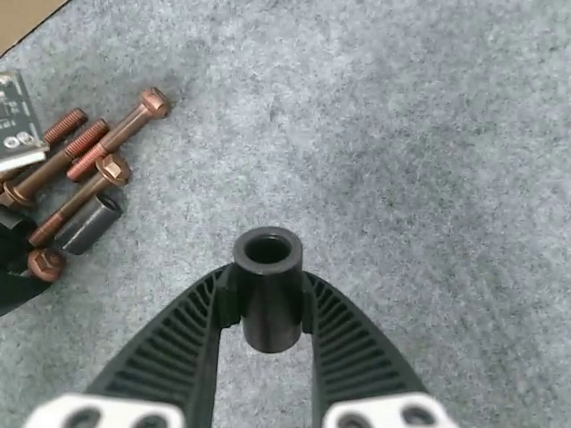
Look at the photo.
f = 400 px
Which has the larger depth value, the black sleeve at (268, 308) or point (259, 61)? Tell me briefly.
=> point (259, 61)
Distance of the black sleeve at (268, 308) relative to point (312, 229)? Answer in a sentence.
=> It comes to 10.3 cm.
From the camera, how far is point (360, 36)? Tell me briefly.
=> Looks like 22.5 cm.
Checking: how far is point (360, 36) from point (319, 94)? Tell me briefly.
=> Looks like 3.9 cm.
As seen in the photo, which lies farther from the camera: point (436, 37) or point (35, 102)? Answer in a sentence.
=> That's point (35, 102).
How far from point (35, 102) is point (236, 367)? Tell me briefly.
=> Straight line: 21.2 cm.
What's the distance from my viewpoint to point (319, 94)? Tell me briefly.
=> Looks like 22.5 cm.
